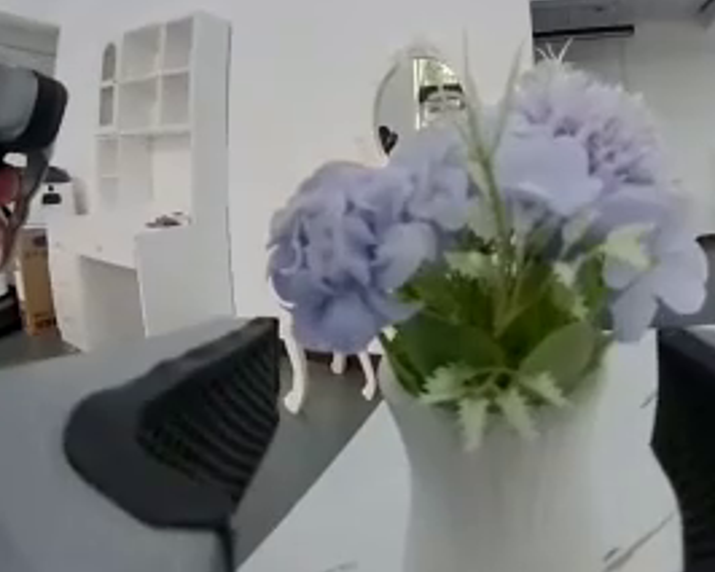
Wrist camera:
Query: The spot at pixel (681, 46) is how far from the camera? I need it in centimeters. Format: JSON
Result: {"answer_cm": 284.2}
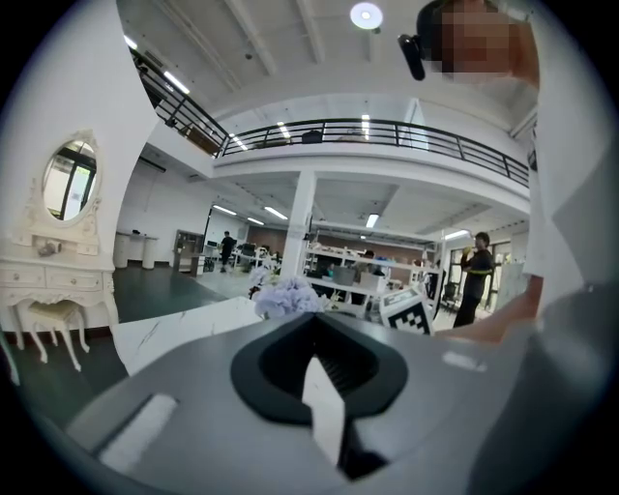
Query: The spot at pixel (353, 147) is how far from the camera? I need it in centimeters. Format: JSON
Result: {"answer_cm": 198.5}
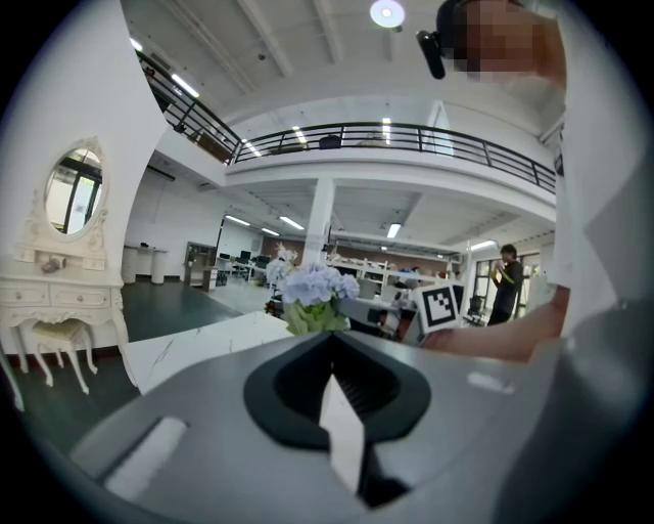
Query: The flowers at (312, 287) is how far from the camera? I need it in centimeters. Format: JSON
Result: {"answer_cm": 23.8}
